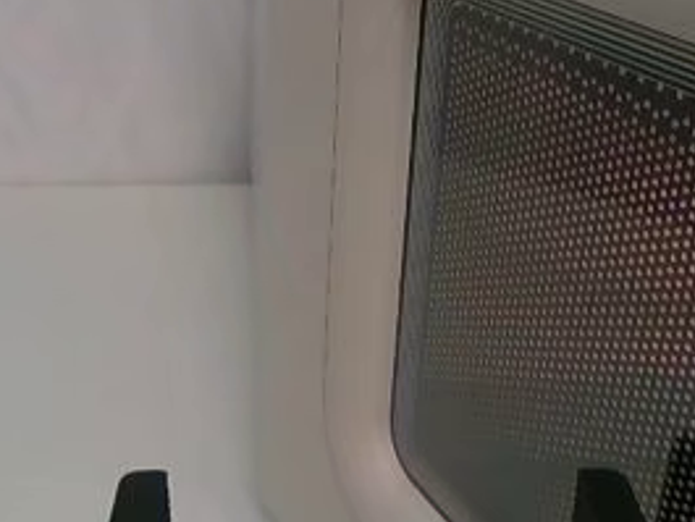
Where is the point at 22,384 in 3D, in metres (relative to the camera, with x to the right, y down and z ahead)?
(-0.130, 0.049, 0.420)

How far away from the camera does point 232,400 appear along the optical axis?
42.3cm

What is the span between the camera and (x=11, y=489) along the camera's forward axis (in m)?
0.37

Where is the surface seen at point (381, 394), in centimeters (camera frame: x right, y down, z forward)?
(0.9, 3.4, 27.4)

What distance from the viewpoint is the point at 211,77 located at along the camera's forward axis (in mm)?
557

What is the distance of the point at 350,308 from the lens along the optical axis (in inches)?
10.49

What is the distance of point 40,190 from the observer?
1.845 ft

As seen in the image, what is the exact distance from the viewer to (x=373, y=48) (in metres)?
0.23

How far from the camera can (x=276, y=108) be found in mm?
270

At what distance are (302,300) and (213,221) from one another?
0.894 feet

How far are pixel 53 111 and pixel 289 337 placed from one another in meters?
0.31

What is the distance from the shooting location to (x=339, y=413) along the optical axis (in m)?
0.28

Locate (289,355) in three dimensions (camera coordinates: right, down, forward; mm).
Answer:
(-17, 26, 300)

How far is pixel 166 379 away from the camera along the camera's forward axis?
432 mm
